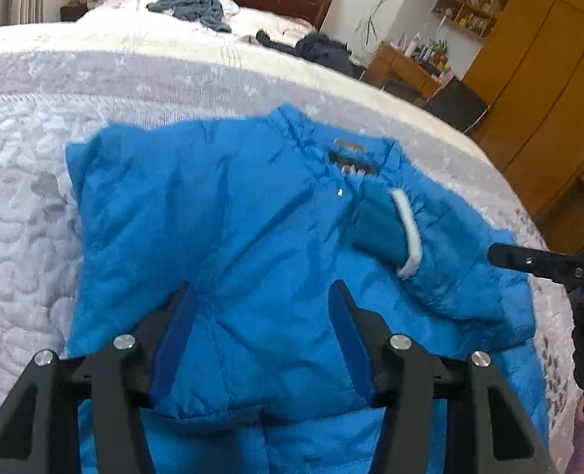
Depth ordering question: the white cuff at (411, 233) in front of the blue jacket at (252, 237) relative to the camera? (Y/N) N
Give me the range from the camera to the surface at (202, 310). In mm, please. 147 mm
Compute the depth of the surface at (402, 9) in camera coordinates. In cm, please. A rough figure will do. 212 cm
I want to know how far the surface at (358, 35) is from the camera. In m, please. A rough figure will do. 2.34 m
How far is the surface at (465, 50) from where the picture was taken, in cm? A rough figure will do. 207 cm
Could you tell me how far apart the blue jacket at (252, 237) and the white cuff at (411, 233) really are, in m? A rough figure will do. 0.12 m
